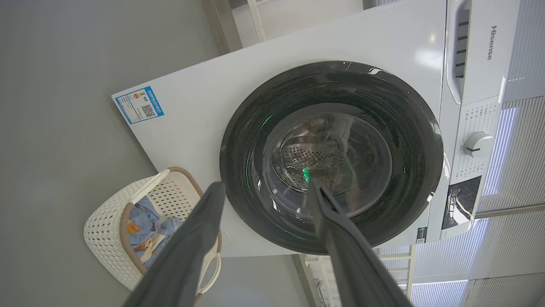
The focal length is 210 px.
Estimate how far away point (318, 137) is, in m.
0.485
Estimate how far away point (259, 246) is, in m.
0.645
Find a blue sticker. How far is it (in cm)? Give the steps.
Pixel: (139, 103)
Edge pixels: (134, 91), (144, 120)
Apparent size = sqrt((144 - 134)^2 + (120 - 91)^2) = 31 px
Real size ≈ 6.5 cm
Distance = focal length * real size / apparent size = 210 * 6.5 / 31 = 44.0 cm
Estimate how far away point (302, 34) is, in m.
0.353
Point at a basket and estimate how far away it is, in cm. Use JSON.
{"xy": [171, 189], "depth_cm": 51.9}
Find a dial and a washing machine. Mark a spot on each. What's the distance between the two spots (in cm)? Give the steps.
Dial: pixel (479, 143), depth ≈ 39.8 cm
Washing machine: pixel (354, 103), depth ≈ 39.7 cm
Difference in the image plane ≈ 26.1 cm
Depth difference = 39.8 - 39.7 = 0.1 cm
Straight-line distance = sqrt(difference in the image plane^2 + depth difference^2) = sqrt(26.1^2 + 0.1^2) = 26.1 cm
